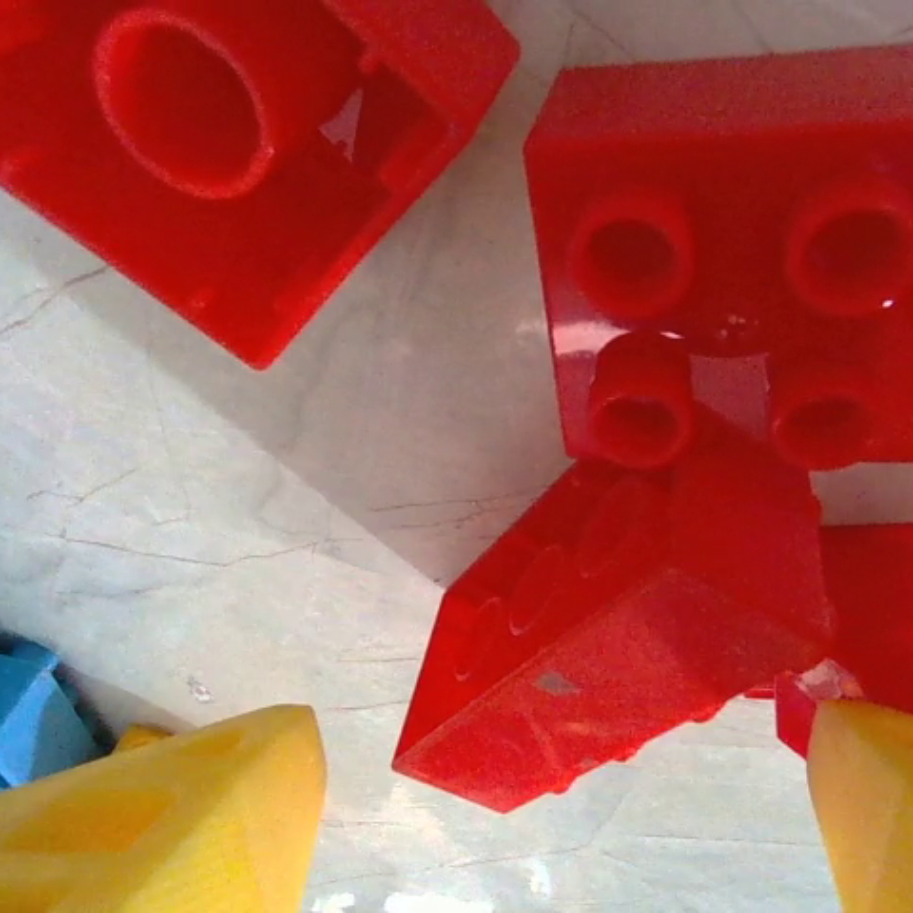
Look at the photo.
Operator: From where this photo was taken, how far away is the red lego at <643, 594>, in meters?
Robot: About 0.07 m
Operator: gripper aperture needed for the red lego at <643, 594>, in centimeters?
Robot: About 3 cm
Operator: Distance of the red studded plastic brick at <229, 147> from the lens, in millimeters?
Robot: About 55 mm
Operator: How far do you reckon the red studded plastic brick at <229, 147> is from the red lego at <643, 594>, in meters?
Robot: About 0.05 m
